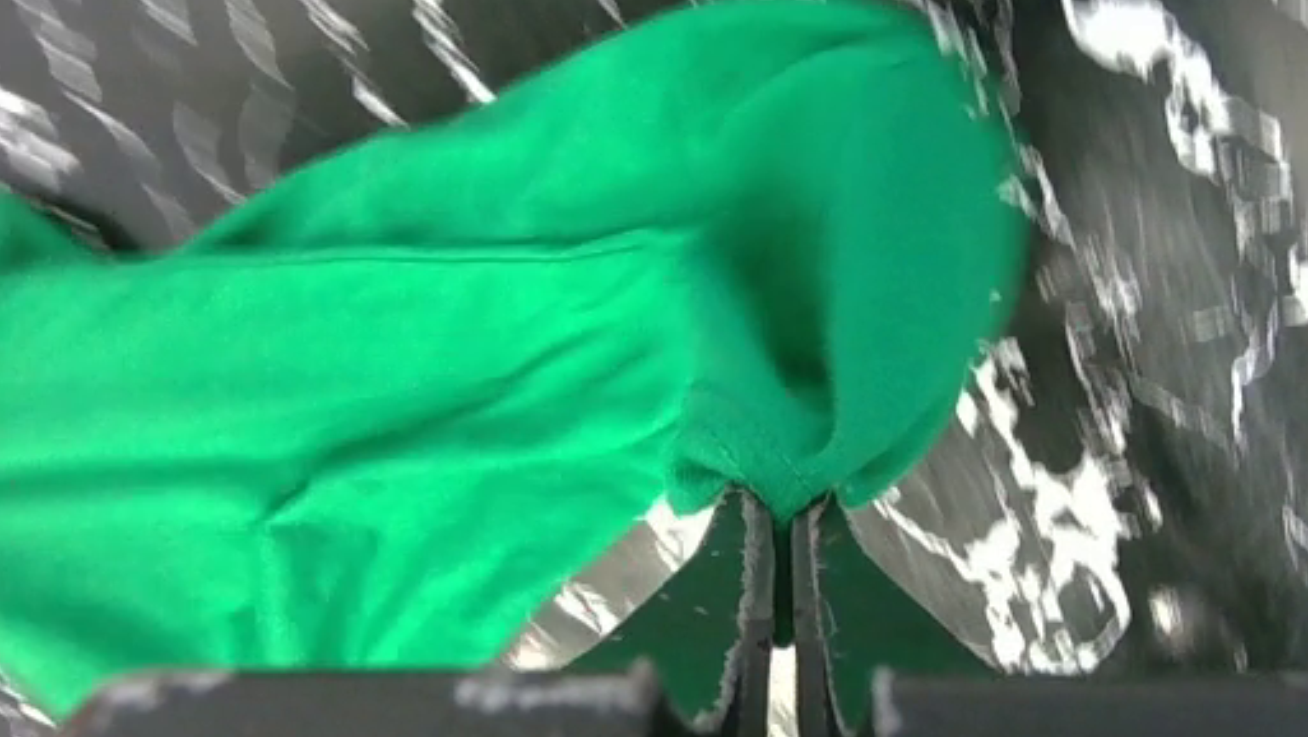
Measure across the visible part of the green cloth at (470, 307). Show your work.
Real size ~ 17.5 cm
Edge pixels: (424, 130), (545, 594)
Size in the image = sqrt((545 - 424)**2 + (594 - 130)**2) = 480 px
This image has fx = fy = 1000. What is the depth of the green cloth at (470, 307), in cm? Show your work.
Distance from the camera = focal length * real size / size in the image = 1000 * 17.5 / 480 = 36.5 cm
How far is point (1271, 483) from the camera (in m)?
0.327
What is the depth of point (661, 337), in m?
0.336
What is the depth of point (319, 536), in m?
0.386
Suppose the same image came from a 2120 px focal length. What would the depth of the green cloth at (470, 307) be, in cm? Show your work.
Distance from the camera = focal length * real size / size in the image = 2120 * 17.5 / 480 = 77.3 cm
